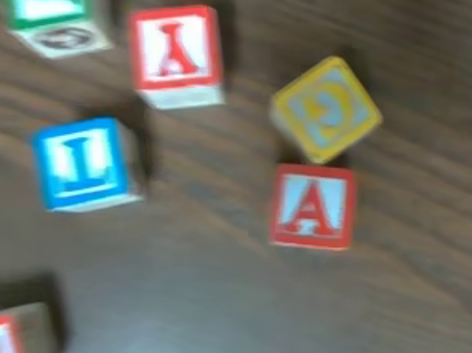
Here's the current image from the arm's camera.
### If the yellow-topped cube @ x=325, y=112 slid into the red-lettered cube @ x=175, y=32, which way would the red-lettered cube @ x=175, y=32 get knocked from the camera's view, left or right?
A) right B) left
B) left

### Suppose the picture is reflected across a vertical line. Would the yellow-topped cube @ x=325, y=112 then sit to the left or right of the red-lettered cube @ x=175, y=32?
A) right B) left
B) left

### If you rotated this photo by 180 degrees, would the red-lettered cube @ x=175, y=32 be the higher of the two, compared with the yellow-topped cube @ x=325, y=112?
A) no B) yes
A) no

